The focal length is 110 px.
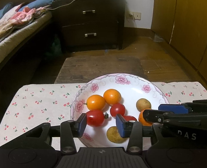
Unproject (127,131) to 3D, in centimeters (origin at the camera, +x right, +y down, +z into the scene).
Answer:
(2.3, 4.5, 9.8)

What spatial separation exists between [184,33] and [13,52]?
107.7cm

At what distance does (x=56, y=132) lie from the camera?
0.086 meters

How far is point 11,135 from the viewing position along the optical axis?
165 millimetres

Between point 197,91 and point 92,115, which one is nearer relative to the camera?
point 92,115

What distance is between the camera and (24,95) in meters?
0.256

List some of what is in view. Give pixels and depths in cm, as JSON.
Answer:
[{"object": "yellow-brown fruit", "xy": [114, 135], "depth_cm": 15.8}, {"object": "dark wooden bench", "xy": [101, 67], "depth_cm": 35.8}, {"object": "white floral plate", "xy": [134, 85], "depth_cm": 25.0}, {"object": "cherry-print cloth", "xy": [42, 100], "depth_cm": 24.5}]

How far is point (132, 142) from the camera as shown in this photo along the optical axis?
6.5cm

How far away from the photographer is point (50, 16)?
2.195 feet

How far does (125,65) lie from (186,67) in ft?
2.268

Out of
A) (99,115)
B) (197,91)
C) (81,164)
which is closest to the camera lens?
(81,164)

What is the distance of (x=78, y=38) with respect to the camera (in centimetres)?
87.3

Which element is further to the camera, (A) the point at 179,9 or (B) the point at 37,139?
(A) the point at 179,9

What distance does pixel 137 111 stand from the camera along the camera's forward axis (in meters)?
0.215

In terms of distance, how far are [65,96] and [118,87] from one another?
0.128m

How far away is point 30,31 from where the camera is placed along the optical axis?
0.426 m

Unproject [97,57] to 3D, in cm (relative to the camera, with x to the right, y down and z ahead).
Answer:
(-2.2, -10.0, 40.5)

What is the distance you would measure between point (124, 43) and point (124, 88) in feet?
3.104
